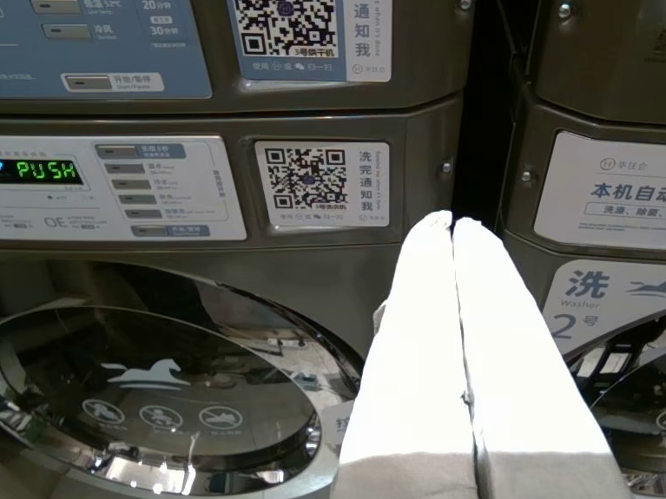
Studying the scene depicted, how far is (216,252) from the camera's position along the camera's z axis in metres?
0.51

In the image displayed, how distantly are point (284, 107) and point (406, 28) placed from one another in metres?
0.10

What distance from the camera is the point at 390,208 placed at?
471mm

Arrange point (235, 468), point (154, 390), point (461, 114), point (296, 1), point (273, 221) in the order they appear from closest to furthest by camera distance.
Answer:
point (296, 1), point (461, 114), point (273, 221), point (154, 390), point (235, 468)

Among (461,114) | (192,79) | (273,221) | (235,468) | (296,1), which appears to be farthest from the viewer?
(235,468)

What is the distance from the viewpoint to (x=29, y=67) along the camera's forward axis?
0.39 meters

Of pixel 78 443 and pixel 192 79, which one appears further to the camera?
pixel 78 443

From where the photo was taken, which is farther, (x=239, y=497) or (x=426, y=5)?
(x=239, y=497)

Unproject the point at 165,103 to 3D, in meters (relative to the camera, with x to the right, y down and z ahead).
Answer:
(-0.110, -0.098, 0.403)

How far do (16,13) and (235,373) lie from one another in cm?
41.6

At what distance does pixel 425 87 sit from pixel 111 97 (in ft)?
0.69

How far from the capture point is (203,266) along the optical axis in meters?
0.52

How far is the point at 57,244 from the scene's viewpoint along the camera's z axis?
0.51 m

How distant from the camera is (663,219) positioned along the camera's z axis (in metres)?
0.43

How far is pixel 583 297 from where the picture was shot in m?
0.51

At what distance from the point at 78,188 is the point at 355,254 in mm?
224

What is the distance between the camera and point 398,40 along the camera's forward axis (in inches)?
14.37

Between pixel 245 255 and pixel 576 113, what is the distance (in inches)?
11.53

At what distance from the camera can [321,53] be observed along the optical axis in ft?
1.23

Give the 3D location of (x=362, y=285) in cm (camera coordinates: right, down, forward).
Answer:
(3.0, 3.4, 54.2)

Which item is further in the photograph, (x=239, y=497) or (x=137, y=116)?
(x=239, y=497)

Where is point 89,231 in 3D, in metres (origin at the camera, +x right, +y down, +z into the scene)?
(-0.197, -0.015, 0.495)

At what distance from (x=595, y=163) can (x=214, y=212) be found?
297mm
